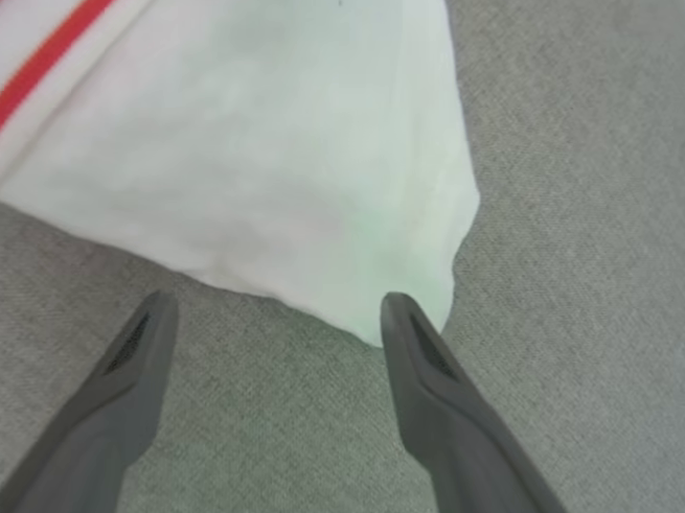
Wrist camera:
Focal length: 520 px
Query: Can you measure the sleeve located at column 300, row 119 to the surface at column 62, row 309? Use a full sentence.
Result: The surface at column 62, row 309 lies at a distance from the sleeve located at column 300, row 119 of about 2.8 inches.
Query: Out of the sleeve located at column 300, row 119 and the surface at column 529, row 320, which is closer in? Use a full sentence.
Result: Checking the sleeve located at column 300, row 119 against the surface at column 529, row 320, the one with less depth is the sleeve located at column 300, row 119.
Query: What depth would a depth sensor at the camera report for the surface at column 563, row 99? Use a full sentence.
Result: Seen from the camera, the surface at column 563, row 99 lies at a depth of 7.3 inches.
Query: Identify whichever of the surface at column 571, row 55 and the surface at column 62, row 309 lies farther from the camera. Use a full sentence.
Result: When the surface at column 571, row 55 and the surface at column 62, row 309 are compared by camera distance, the farther is the surface at column 571, row 55.
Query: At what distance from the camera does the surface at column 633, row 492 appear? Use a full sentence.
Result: The camera sees the surface at column 633, row 492 at a depth of 8.0 inches.
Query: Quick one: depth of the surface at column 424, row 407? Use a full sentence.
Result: The range from the camera to the surface at column 424, row 407 is 3.3 inches.
